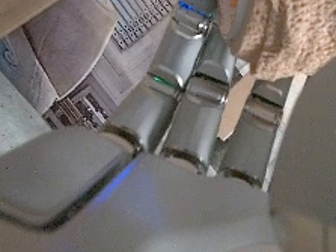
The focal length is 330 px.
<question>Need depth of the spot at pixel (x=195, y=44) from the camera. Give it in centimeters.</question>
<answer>12.7 centimeters</answer>
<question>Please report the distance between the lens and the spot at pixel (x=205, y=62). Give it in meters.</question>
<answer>0.127 meters</answer>
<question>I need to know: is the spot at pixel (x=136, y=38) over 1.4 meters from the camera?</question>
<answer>no</answer>
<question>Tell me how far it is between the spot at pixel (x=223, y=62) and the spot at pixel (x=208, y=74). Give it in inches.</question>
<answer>0.3 inches</answer>
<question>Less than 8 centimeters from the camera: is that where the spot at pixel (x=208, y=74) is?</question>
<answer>no</answer>
